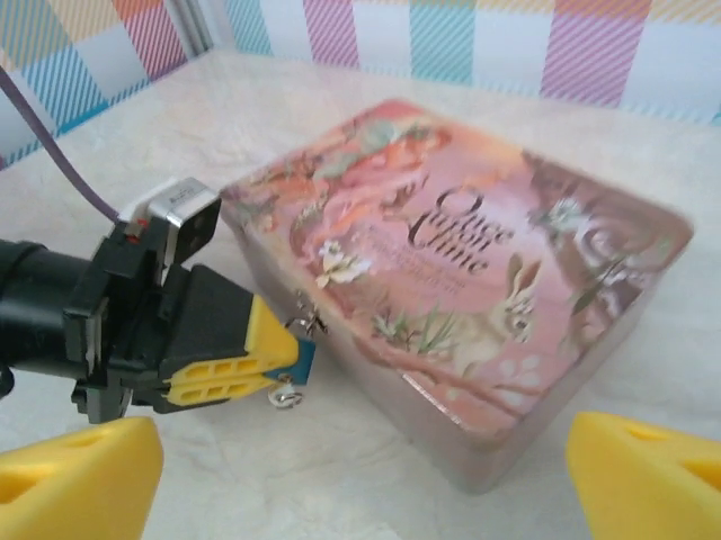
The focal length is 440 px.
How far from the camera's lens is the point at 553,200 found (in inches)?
10.26

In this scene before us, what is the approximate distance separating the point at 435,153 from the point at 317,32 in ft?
1.478

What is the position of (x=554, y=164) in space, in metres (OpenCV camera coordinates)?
(0.128, -0.069, 0.283)

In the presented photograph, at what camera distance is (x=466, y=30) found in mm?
526

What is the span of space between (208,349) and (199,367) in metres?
0.013

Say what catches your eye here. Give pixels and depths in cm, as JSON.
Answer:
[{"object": "pink tin", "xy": [450, 259], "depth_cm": 24.1}]

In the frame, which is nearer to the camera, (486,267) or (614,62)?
(486,267)

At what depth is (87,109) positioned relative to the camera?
27.28 inches

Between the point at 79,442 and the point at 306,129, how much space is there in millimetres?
488

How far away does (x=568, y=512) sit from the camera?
0.227 meters

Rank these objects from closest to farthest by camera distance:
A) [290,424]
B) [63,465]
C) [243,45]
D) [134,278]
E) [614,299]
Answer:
[63,465] < [134,278] < [614,299] < [290,424] < [243,45]

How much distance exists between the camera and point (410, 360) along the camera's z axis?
203 mm

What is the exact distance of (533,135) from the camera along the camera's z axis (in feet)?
1.488

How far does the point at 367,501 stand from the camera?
0.801 ft

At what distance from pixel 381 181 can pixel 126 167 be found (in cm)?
38.0

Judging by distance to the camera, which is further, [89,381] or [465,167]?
[465,167]

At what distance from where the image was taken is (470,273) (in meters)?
0.232

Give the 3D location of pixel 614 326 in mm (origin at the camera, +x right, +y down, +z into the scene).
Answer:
(122, 26, 207)
